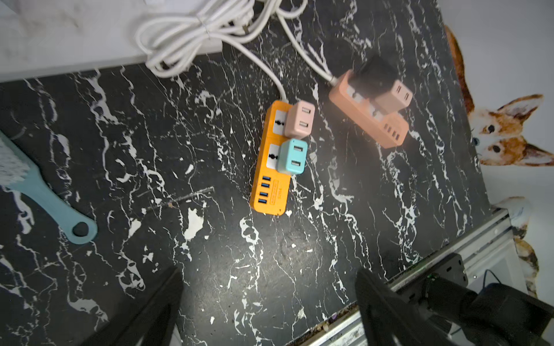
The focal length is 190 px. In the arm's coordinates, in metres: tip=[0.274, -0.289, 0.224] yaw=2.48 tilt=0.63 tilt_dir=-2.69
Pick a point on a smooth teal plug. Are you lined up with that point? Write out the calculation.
Smooth teal plug: pixel (291, 161)
Where the gripper would land, going straight down: (229, 219)
Error right in the picture ≈ 0.067 m
Error up in the picture ≈ 0.074 m
Picture right, in the arm's axes = (cos(yaw), sin(yaw)) = (cos(2.48), sin(2.48)) = (-0.789, 0.614)
Picture up, in the arm's axes = (-sin(yaw), cos(yaw)) = (-0.614, -0.789)
Move = error right × picture right + error up × picture up = 0.067 × (-0.789, 0.614) + 0.074 × (-0.614, -0.789) = (-0.098, -0.017) m
Target = tip + move = (0.274, -0.289) + (-0.098, -0.017) = (0.176, -0.306) m
Length of the move = √((-0.098)² + (-0.017)²) = 0.099 m
Lined up (within 0.02 m)? 0.099 ≥ 0.02, so no
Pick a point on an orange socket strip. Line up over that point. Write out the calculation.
Orange socket strip: pixel (270, 188)
Where the gripper would land, going straight down: (229, 219)
Error right in the picture ≈ 0.054 m
Error up in the picture ≈ 0.043 m
Picture right, in the arm's axes = (cos(yaw), sin(yaw)) = (cos(2.48), sin(2.48)) = (-0.789, 0.614)
Picture up, in the arm's axes = (-sin(yaw), cos(yaw)) = (-0.614, -0.789)
Move = error right × picture right + error up × picture up = 0.054 × (-0.789, 0.614) + 0.043 × (-0.614, -0.789) = (-0.069, -0.001) m
Target = tip + move = (0.274, -0.289) + (-0.069, -0.001) = (0.205, -0.290) m
Length of the move = √((-0.069)² + (-0.001)²) = 0.069 m
Lined up already (within 0.02 m)? 0.069 ≥ 0.02, so no
